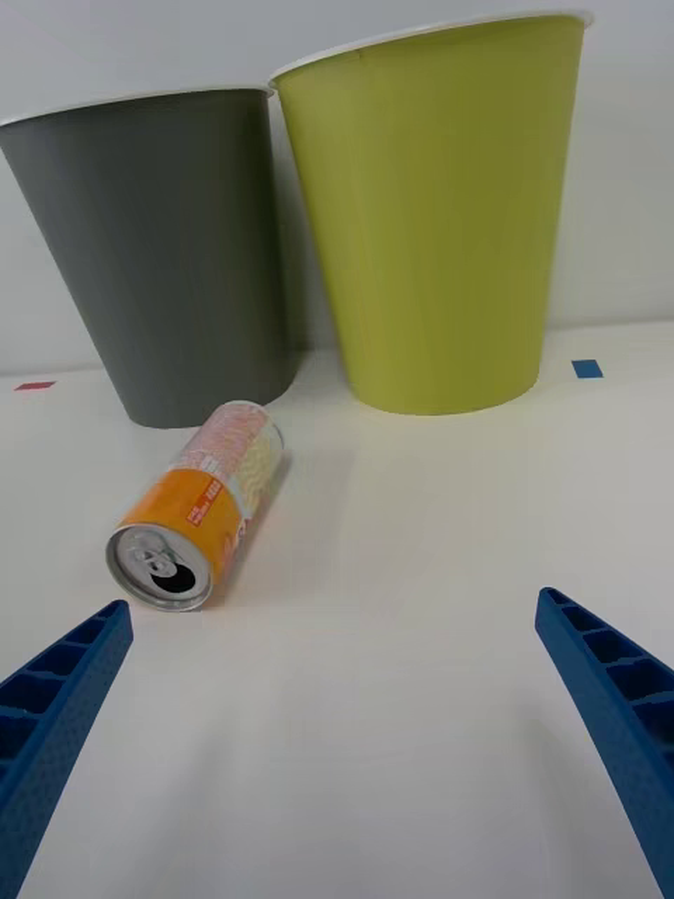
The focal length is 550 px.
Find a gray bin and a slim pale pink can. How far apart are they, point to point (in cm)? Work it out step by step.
Gray bin: at (169, 254), depth ≈ 37.8 cm
Slim pale pink can: at (201, 504), depth ≈ 25.6 cm
Gap across the image ≈ 16.8 cm
Depth gap = 37.8 − 25.6 = 12.2 cm
Distance = √(gap across the image² + depth gap²) = √(16.8² + 12.2²) = 20.8 cm
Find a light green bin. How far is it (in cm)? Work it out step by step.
Location: (437, 215)
Edge pixels: (423, 31), (514, 397)
Apparent size = √((514 − 423)² + (397 − 31)²) = 377 px
Physical size ≈ 23.5 cm
Distance from the camera = focal length × physical size ÷ apparent size = 550 × 23.5 ÷ 377 = 34.3 cm
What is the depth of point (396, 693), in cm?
20.8
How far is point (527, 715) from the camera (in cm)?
19.2
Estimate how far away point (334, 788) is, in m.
0.180
